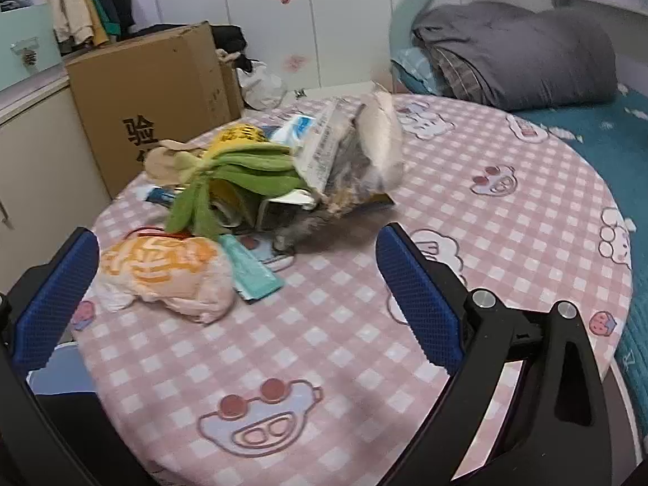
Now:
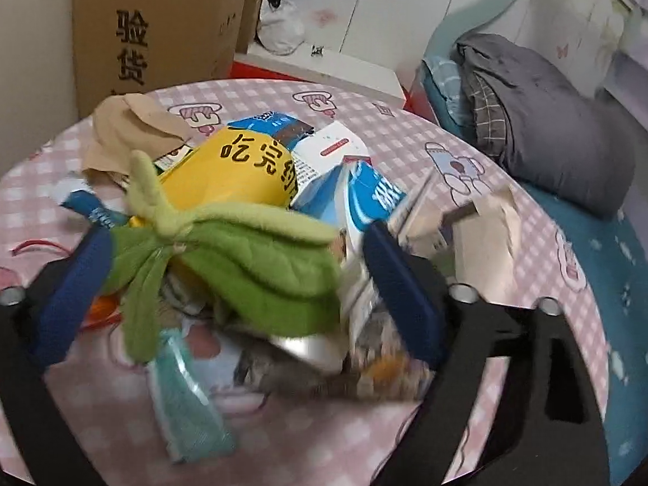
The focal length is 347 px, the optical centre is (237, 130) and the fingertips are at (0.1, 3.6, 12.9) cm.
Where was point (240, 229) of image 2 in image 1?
[234, 153]
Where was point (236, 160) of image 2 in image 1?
[229, 139]
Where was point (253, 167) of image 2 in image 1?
[239, 139]
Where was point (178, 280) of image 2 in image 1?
[220, 204]
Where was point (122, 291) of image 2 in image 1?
[190, 224]
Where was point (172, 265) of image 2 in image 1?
[212, 190]
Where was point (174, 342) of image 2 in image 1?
[229, 238]
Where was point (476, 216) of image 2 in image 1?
[365, 107]
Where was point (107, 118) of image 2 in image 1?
[154, 161]
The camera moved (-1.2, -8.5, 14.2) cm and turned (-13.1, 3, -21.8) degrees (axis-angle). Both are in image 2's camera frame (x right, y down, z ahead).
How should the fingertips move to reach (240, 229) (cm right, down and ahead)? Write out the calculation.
Match in image 1: (234, 153)
Lens distortion: small
Corrected for the turn = (234, 153) rotated by (13.1, -3, 21.8) degrees = (223, 69)
Parallax in y = 69 - 229 = -160 px
Pixels from centre = 69 - 130 = -61 px
Depth = (focal length * move down - pixels from centre * move ahead) / parallax = (347 * (-8.5) - (-61) * 14.2) / (-160) = (-2949.5 - (-866.2)) / (-160) = -2083.3 / (-160) = 13.0 cm
Right of the camera = (x - centre x) * depth / focal length = (240 - 237) * 13.0 / 347 = 0.1 cm
Down from the camera = (y - centre y) * depth / focal length = (229 - 130) * 13.0 / 347 = 3.7 cm
From the fingertips = (right, down, depth) - fingertips = (0.1, 3.7, 13.0) - (0.1, 3.6, 12.9) = (0.0, 0.1, 0.1) cm
Would the fingertips close on that exact spot? yes
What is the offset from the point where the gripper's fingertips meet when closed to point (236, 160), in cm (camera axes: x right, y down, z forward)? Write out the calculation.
Match in image 1: (229, 139)
Lens distortion: small
Corrected for the turn = (229, 139) rotated by (13.1, -3, 21.8) degrees = (223, 53)
Parallax in y = 53 - 160 = -107 px
Pixels from centre = 53 - 130 = -77 px
Depth = (focal length * move down - pixels from centre * move ahead) / parallax = (347 * (-8.5) - (-77) * 14.2) / (-107) = (-2949.5 - (-1093.4)) / (-107) = -1856.1 / (-107) = 17.3 cm
Right of the camera = (x - centre x) * depth / focal length = (236 - 237) * 17.3 / 347 = 0.0 cm
Down from the camera = (y - centre y) * depth / focal length = (160 - 130) * 17.3 / 347 = 1.5 cm
From the fingertips = (right, down, depth) - fingertips = (0.0, 1.5, 17.3) - (0.1, 3.6, 12.9) = (-0.1, -2.1, 4.4) cm
Would the fingertips close on that exact spot? no
